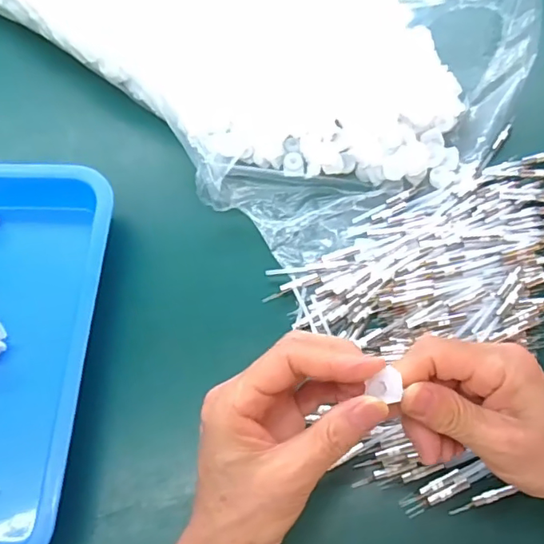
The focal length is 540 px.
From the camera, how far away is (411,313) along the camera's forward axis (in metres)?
0.353

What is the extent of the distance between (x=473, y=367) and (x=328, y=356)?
0.070m

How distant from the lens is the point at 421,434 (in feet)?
0.854

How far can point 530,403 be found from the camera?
241 mm

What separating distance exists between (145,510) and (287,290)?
17.4 centimetres

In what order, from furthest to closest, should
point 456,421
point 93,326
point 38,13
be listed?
point 38,13 > point 93,326 > point 456,421

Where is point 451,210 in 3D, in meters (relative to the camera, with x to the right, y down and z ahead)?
(0.138, -0.045, 0.401)

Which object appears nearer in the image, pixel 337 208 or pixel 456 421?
pixel 456 421

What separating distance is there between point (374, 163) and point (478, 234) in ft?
0.325

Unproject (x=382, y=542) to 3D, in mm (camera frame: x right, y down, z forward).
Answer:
(70, 171, 318)

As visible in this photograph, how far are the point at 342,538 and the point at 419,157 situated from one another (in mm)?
283

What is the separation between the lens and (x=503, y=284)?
0.357 meters

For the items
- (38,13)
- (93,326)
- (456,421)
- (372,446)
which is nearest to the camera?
(456,421)

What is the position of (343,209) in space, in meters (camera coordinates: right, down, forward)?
(0.058, -0.046, 0.420)

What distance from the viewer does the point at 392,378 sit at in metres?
0.242

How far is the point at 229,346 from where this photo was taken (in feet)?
1.259

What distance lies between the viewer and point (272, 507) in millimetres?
233

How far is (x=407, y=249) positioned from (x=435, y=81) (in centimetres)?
15.9

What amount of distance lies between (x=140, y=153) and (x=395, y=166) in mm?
210

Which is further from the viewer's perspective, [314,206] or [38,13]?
[38,13]

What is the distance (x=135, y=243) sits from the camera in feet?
1.357

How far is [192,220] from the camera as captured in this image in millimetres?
424

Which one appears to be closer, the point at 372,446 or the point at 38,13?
the point at 372,446
